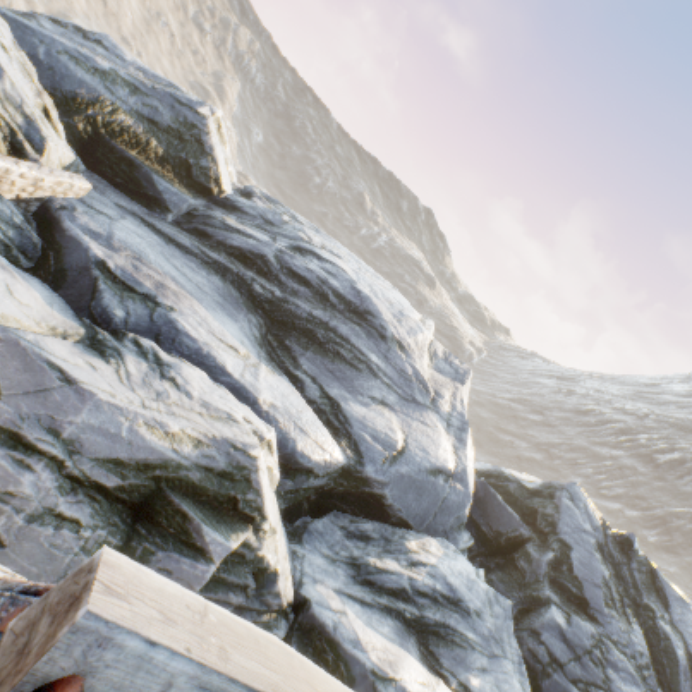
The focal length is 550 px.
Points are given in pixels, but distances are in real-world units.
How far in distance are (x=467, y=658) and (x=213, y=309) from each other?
1049 centimetres

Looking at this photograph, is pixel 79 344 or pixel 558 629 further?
pixel 558 629

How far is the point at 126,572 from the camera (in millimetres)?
1473

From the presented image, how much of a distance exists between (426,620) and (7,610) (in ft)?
43.9

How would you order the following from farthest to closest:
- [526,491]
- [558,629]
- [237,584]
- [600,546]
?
[526,491], [600,546], [558,629], [237,584]

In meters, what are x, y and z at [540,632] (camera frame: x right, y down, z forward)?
(5.78, 8.23, 16.46)

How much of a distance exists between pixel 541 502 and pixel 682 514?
69.1 meters

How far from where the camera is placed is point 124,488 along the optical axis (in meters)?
8.61

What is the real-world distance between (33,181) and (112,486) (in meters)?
8.55

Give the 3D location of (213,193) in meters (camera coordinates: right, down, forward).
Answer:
(-4.94, -6.02, 21.55)

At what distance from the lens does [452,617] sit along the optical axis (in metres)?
13.9

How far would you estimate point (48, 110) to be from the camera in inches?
596

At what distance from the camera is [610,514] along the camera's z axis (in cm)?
7378

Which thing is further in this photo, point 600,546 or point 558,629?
point 600,546

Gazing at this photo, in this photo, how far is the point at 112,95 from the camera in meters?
17.5

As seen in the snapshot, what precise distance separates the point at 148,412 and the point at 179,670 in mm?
7873

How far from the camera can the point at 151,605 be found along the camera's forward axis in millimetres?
1457

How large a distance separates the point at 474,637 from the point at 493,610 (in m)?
1.59

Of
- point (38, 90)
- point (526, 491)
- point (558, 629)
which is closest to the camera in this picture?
point (38, 90)

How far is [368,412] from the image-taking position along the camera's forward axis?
55.0 ft

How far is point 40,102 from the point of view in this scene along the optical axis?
14.9m

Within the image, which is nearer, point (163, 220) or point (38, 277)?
point (38, 277)

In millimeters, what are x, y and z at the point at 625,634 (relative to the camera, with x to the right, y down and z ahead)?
(8956, 9014, 17489)
